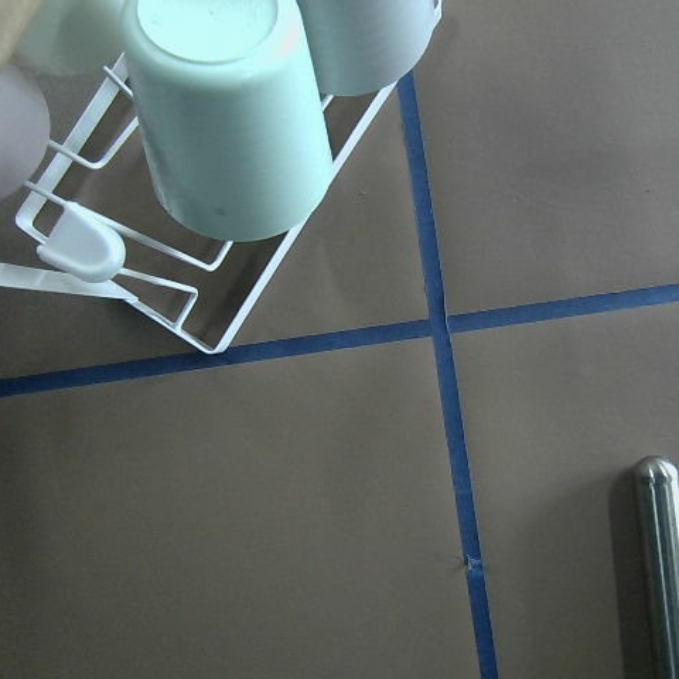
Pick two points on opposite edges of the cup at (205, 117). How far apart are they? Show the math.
Actual size ≈ 6.3 cm
Edges: (142, 130), (318, 94)
Size in the image = √((318 - 142)² + (130 - 94)²) = 180 px
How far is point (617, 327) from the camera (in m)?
0.359
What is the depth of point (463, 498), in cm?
36.2
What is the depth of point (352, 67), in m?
0.259
